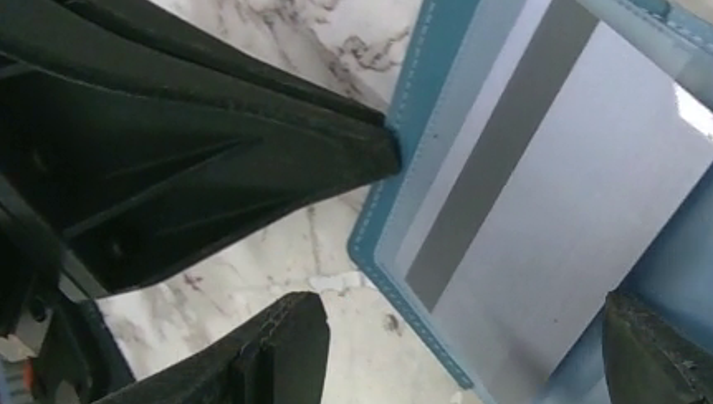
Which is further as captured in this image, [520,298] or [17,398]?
[17,398]

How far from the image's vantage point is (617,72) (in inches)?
5.26

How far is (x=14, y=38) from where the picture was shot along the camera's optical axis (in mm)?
147

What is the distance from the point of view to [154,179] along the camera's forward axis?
0.178m

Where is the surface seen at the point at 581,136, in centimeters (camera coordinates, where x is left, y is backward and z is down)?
(-4.6, -14.2, -1.3)

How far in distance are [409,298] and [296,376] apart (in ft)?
0.238

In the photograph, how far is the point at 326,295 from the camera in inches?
9.04

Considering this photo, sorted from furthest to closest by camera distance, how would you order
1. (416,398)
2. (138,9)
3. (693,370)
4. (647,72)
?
(416,398) > (138,9) > (647,72) > (693,370)

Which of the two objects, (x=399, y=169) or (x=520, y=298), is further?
(x=399, y=169)

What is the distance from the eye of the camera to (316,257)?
0.762 ft

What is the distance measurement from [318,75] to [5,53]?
95 millimetres

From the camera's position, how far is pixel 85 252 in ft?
0.594

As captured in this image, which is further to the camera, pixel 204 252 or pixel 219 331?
pixel 219 331

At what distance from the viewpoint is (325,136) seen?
0.591ft

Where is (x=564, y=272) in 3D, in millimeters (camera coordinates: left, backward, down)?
(-44, -147, 15)

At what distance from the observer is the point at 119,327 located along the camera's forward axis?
1.163ft

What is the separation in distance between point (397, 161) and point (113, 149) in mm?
67

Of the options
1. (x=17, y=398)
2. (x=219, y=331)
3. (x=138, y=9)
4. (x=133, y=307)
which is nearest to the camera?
(x=138, y=9)

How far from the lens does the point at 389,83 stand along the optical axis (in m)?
0.201

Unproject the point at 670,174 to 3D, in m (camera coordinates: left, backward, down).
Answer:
(-0.058, -0.125, -0.005)

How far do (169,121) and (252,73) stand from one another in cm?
2.2

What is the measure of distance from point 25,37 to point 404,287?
104 mm

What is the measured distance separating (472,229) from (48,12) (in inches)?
3.92
